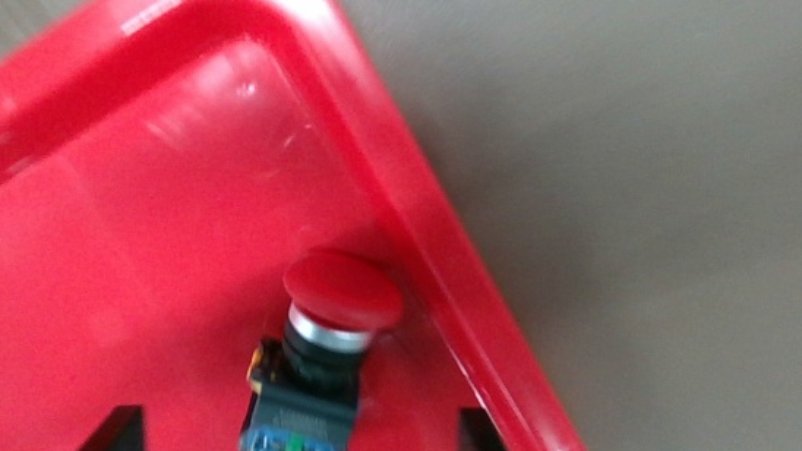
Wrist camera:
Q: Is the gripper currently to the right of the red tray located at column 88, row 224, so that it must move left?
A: yep
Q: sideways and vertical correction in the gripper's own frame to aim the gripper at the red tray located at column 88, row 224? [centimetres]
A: left 7.6 centimetres, then up 5.4 centimetres
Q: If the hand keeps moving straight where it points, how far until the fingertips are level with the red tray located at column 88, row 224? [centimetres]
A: 3.6 centimetres
